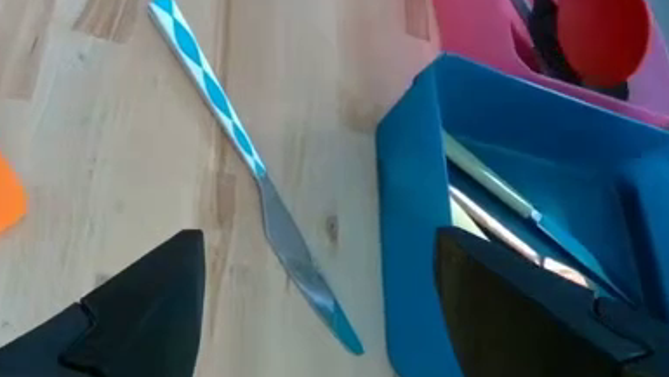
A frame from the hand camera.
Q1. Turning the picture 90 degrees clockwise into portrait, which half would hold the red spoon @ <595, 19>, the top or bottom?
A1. Bottom

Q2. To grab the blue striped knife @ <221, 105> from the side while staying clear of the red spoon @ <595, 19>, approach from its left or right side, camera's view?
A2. Left

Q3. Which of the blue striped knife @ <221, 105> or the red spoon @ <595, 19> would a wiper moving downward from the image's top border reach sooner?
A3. The red spoon

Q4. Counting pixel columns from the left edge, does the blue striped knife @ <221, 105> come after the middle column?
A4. No

